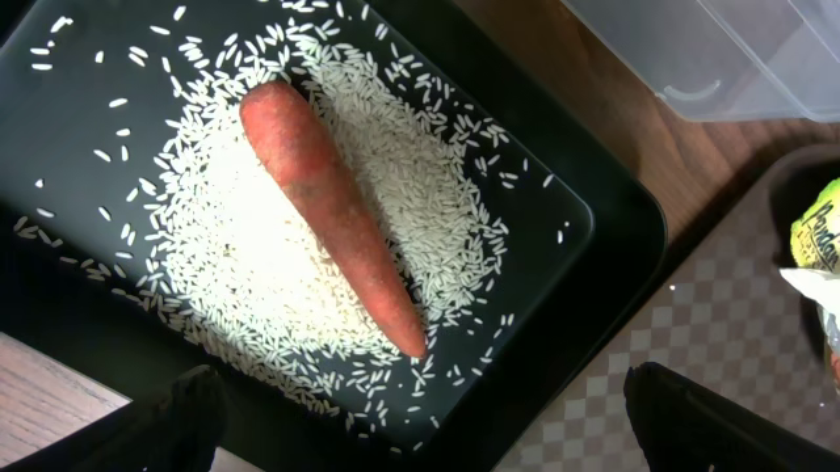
What's the actual width across the carrot? around 2.3 cm
wondering how long the carrot is around 12.2 cm
